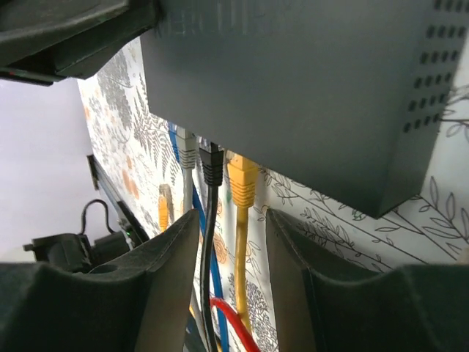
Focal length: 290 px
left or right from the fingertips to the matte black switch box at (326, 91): right
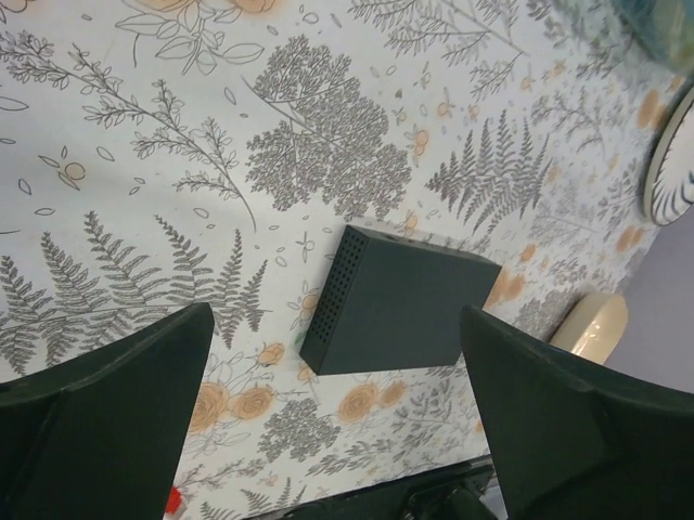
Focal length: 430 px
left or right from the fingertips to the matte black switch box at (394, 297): right
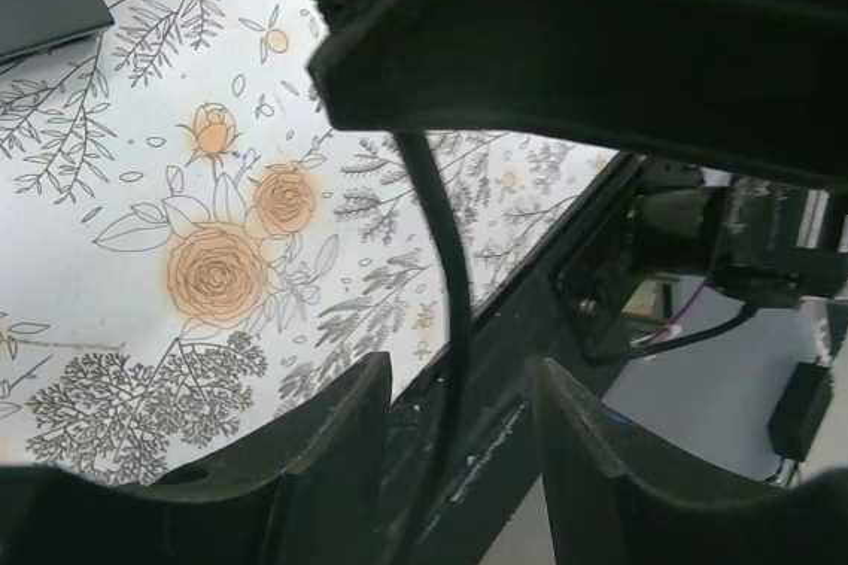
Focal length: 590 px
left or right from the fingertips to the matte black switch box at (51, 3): left
